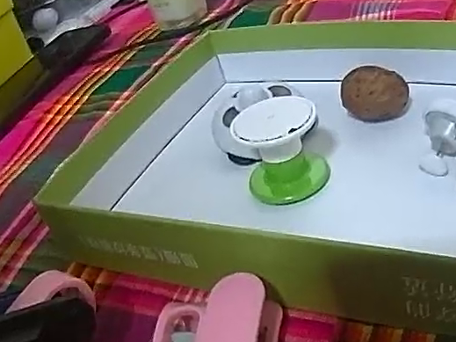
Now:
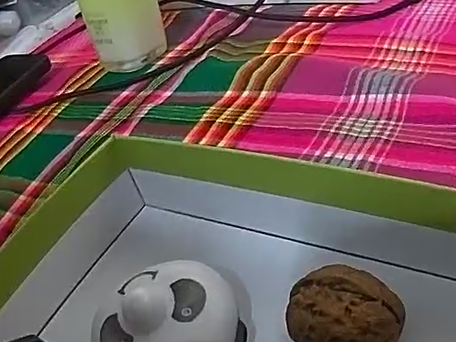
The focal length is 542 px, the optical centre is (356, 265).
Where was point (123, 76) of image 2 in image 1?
[178, 30]
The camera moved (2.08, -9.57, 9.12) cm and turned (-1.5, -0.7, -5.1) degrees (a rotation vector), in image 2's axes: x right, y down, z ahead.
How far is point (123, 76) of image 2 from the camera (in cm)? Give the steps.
Same point in image 1: (178, 30)
Lens distortion: too large to triangulate
Estimated depth: about 29.5 cm
